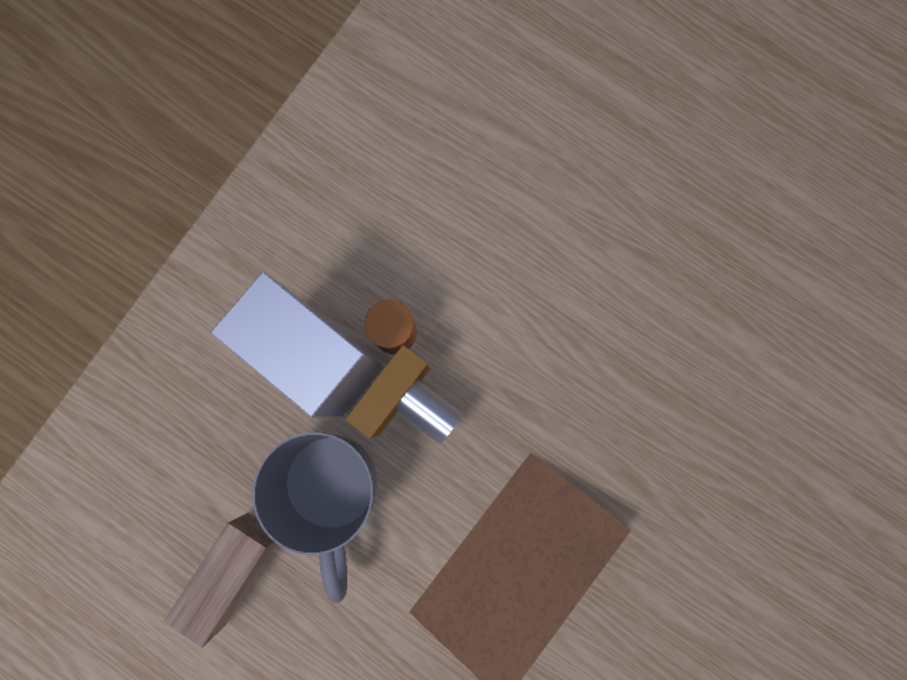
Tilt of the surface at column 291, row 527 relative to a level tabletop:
86 deg
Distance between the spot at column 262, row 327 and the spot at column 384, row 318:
3.6 in
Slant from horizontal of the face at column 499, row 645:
17 deg
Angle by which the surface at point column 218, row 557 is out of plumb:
90 deg
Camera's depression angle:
84 deg
